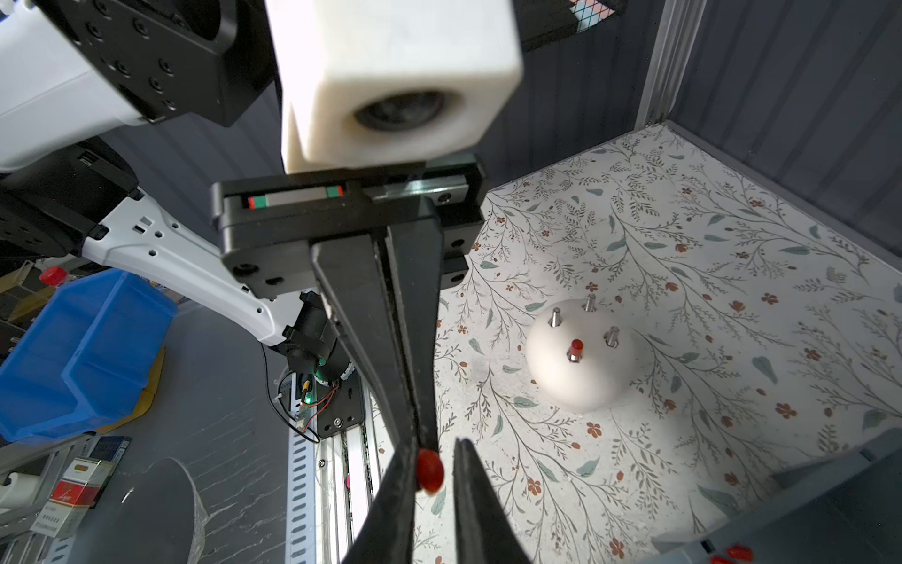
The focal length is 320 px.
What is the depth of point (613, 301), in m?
0.467
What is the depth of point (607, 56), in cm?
57.6
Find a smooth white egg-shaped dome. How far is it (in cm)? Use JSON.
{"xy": [581, 371], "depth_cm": 32.6}
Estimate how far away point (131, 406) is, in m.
0.506
